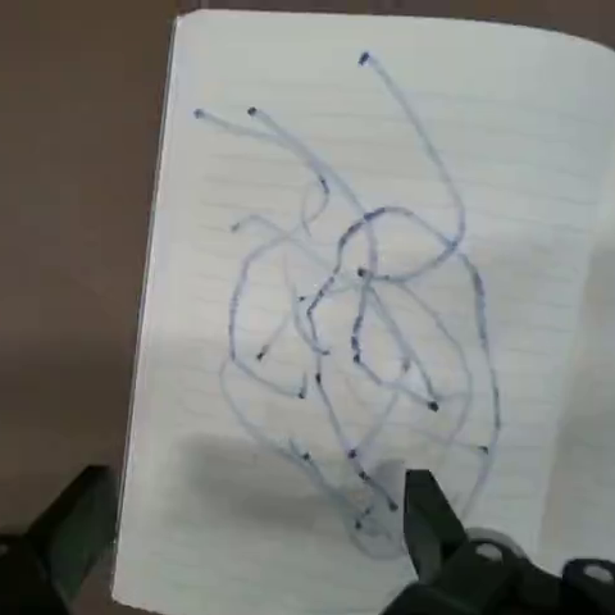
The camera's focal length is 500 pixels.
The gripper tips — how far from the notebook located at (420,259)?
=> 3.3 in
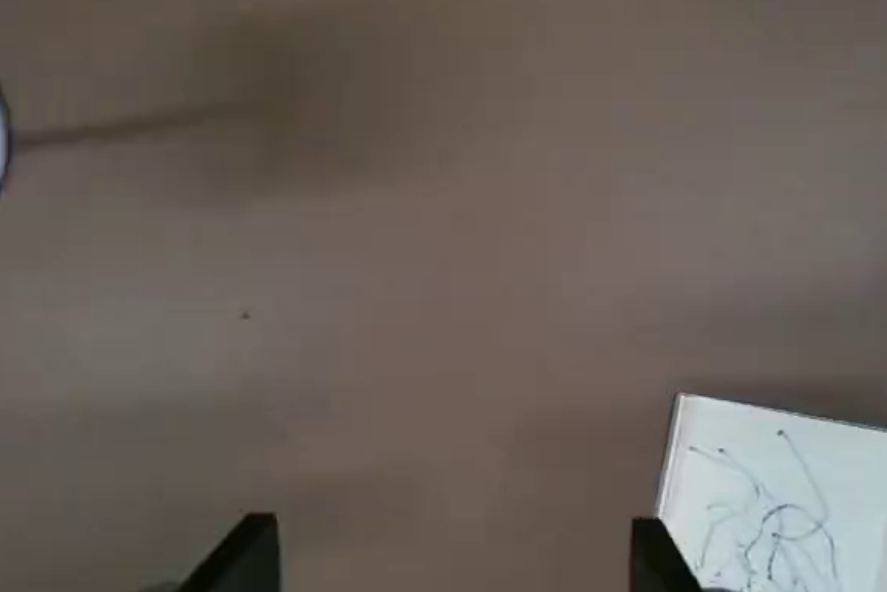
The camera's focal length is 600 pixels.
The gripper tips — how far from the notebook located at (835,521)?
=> 12.8 in
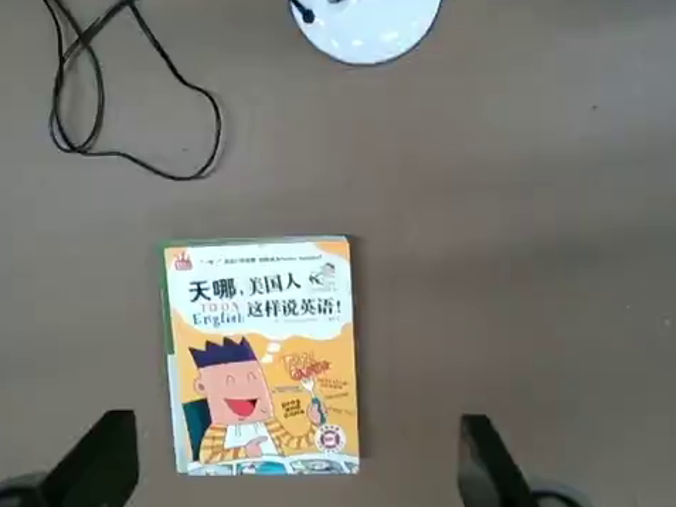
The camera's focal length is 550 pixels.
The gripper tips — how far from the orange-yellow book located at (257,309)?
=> 15.2 in
